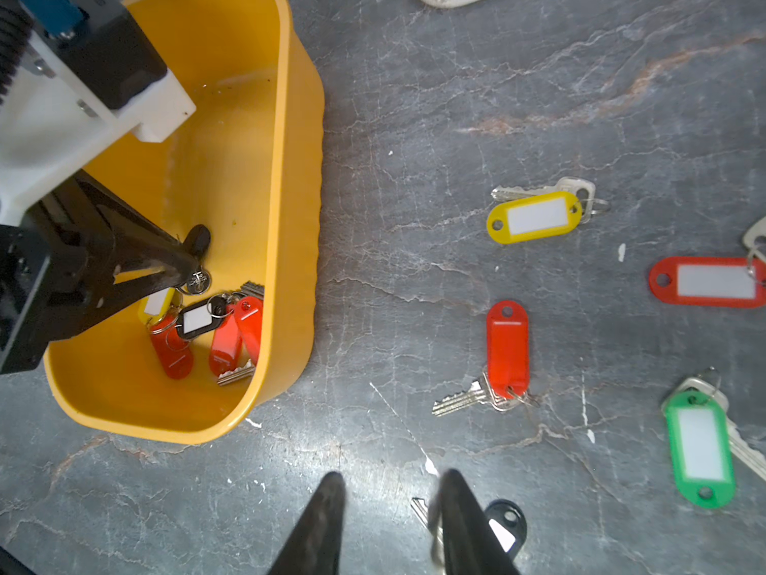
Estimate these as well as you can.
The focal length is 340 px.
the red-tagged key @ (509, 360) aperture needed:
2.2 cm
breadth of the yellow-tagged key @ (539, 216):
2.2 cm
the red-tagged key @ (509, 360)/the yellow storage box @ (231, 176) farther from lens:
the yellow storage box
